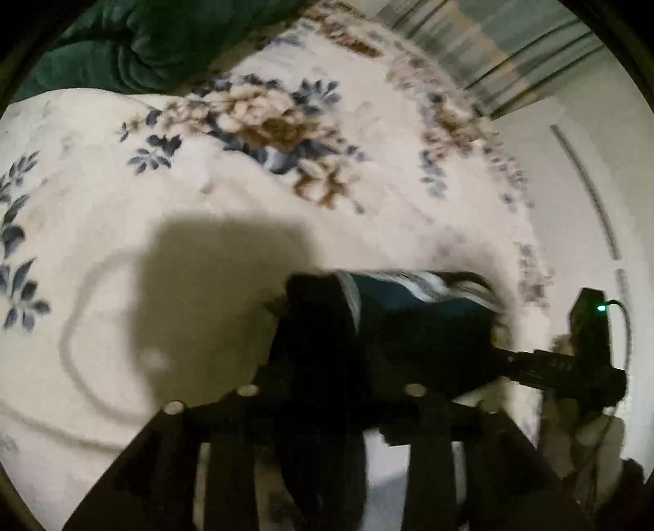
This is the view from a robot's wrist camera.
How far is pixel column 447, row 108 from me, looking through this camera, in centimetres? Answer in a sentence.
Looking through the camera, pixel column 447, row 108 is about 41.5 centimetres away.
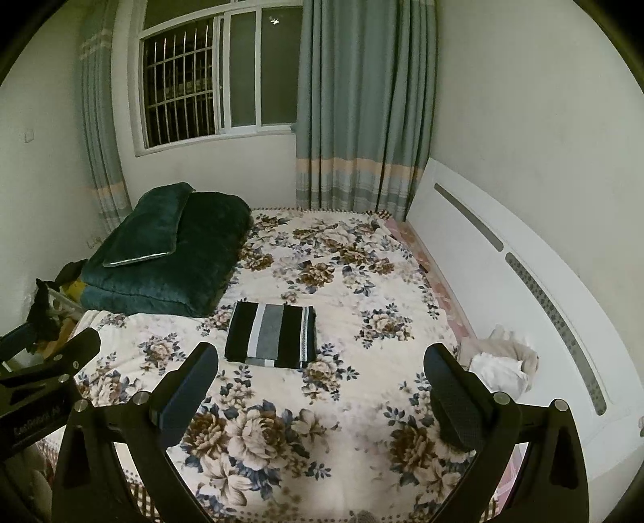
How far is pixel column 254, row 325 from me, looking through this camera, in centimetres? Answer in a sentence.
Looking through the camera, pixel column 254, row 325 is about 79.2 centimetres away.
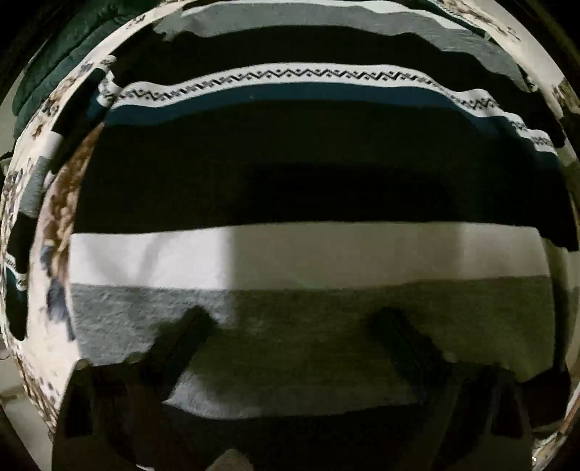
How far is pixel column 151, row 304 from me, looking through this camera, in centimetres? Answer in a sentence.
Looking through the camera, pixel column 151, row 304 is about 10.3 centimetres away.
